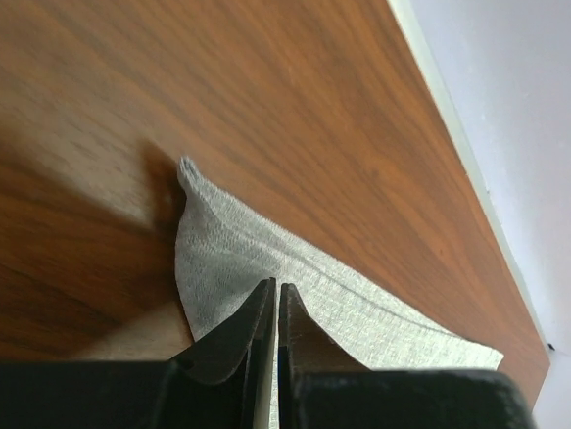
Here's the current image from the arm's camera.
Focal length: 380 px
> Of pixel (x=291, y=266) and pixel (x=388, y=62), which has the smaller depth?
pixel (x=291, y=266)
> Which one is closer up, pixel (x=420, y=116) or pixel (x=261, y=243)?
pixel (x=261, y=243)
> which one is more distant pixel (x=457, y=406) or pixel (x=30, y=27)
pixel (x=30, y=27)
> How far back from the lens is pixel (x=516, y=180)?
approximately 33 cm
> Estimate how far pixel (x=30, y=27) lies from pixel (x=457, y=406) in the physical scene.
approximately 12 cm
> How far from pixel (x=291, y=266) is pixel (x=261, y=243)?
approximately 2 cm
> What's the as-the-crow-flies distance from pixel (x=388, y=62) to pixel (x=420, y=116)?
approximately 4 cm
